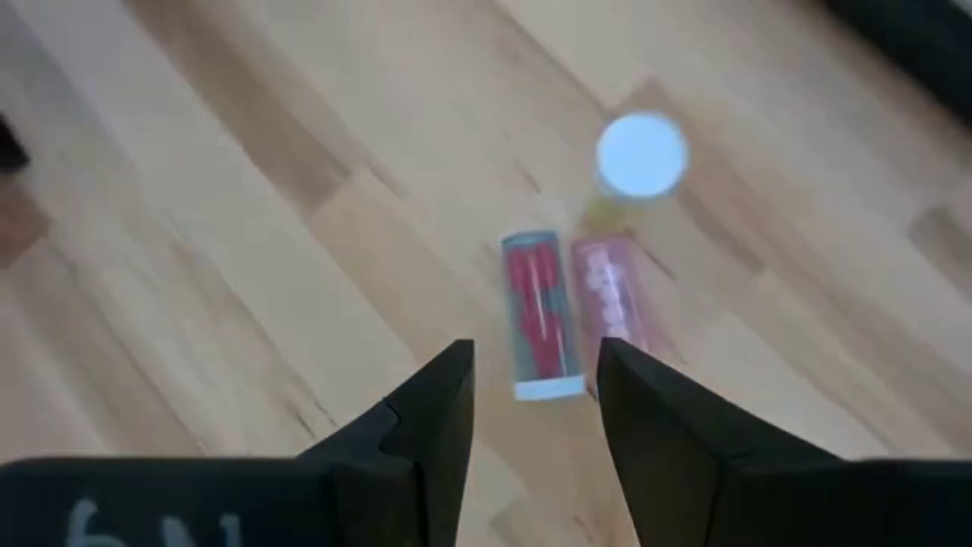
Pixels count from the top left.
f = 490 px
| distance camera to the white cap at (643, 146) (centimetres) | 14.5 |
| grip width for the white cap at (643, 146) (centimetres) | 2.6 |
